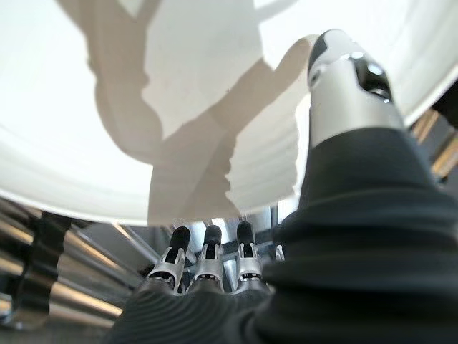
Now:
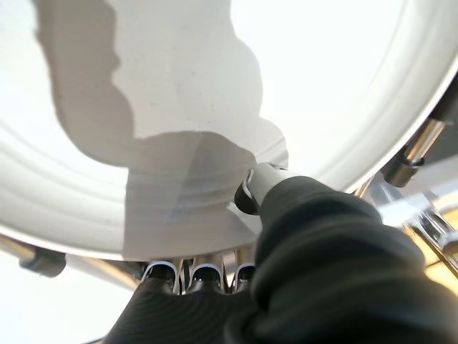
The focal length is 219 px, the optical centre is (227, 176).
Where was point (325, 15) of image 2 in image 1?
out of view
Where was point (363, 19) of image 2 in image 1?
out of view
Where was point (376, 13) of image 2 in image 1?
out of view
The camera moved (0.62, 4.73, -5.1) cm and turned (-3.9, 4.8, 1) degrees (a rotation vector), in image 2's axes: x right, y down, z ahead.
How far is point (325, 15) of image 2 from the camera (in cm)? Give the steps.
In image 1: out of view, so can't triangulate
Estimated depth ≈ 10.0 cm
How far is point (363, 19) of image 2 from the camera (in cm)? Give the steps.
In image 1: out of view, so can't triangulate
Estimated depth ≈ 9.9 cm
